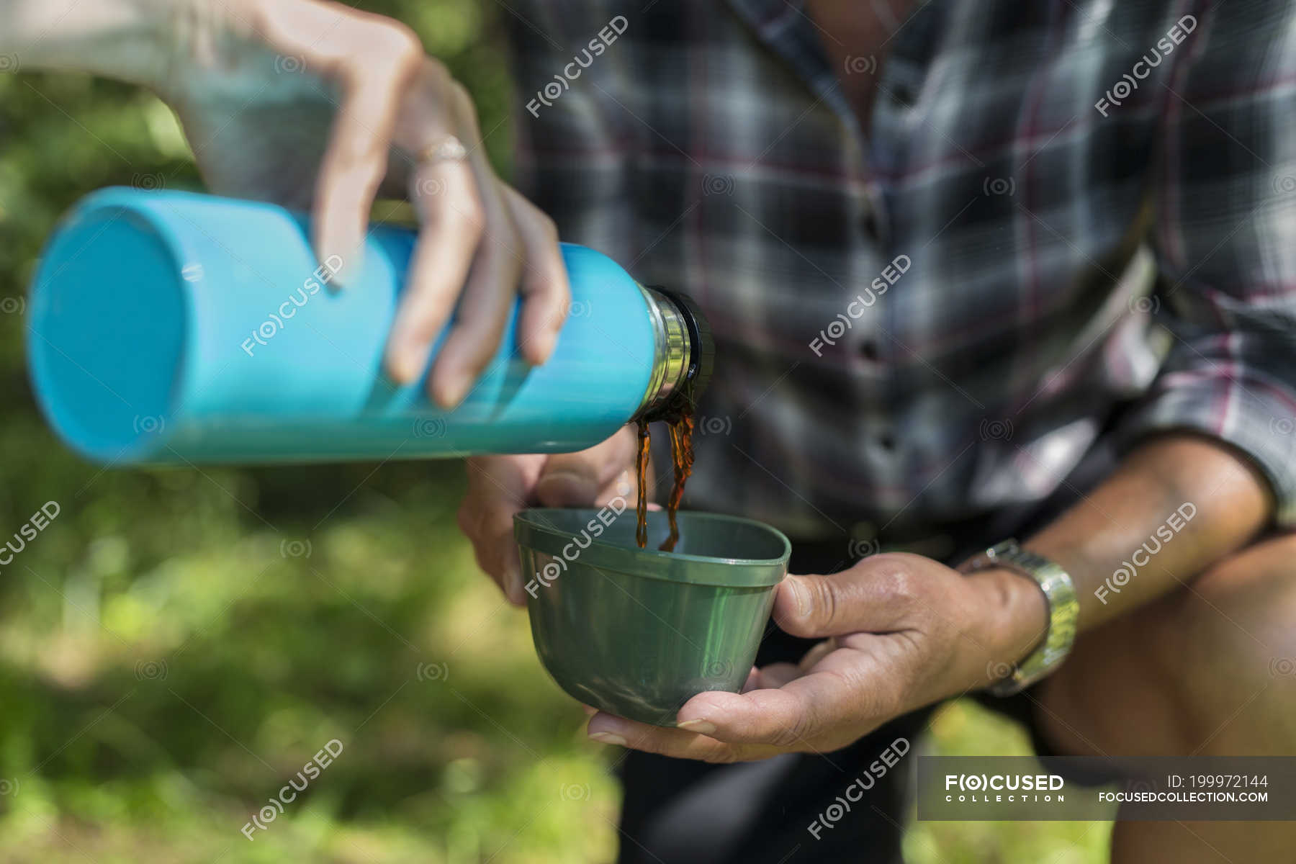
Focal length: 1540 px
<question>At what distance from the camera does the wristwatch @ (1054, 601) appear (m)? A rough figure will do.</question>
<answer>0.63 meters</answer>
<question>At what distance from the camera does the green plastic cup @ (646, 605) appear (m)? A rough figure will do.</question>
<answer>0.51 meters</answer>
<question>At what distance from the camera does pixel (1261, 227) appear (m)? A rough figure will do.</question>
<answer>0.66 meters</answer>
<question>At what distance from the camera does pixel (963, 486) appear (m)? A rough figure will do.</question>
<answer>0.74 meters</answer>
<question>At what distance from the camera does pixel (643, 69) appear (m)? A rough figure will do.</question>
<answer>0.73 meters</answer>
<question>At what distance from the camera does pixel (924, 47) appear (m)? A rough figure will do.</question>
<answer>0.68 meters</answer>
